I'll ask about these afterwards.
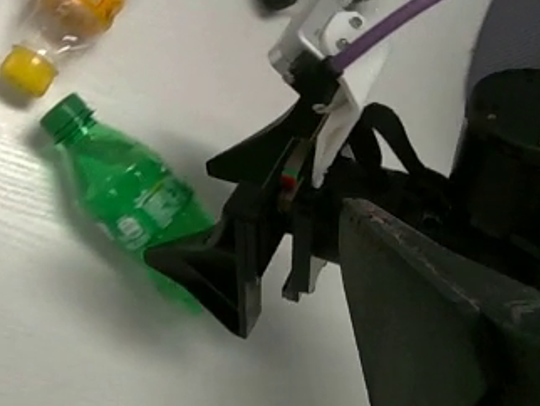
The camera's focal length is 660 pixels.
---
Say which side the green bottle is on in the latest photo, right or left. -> left
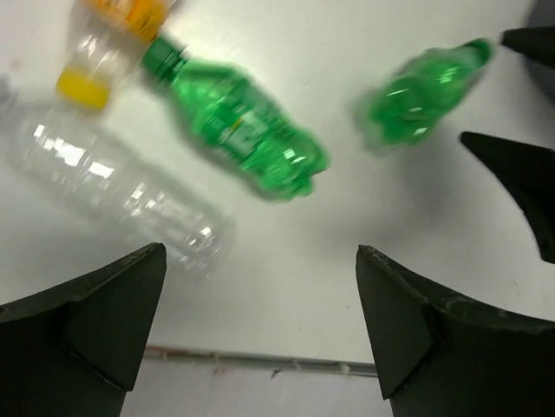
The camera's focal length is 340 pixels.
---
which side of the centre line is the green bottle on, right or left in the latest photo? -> right
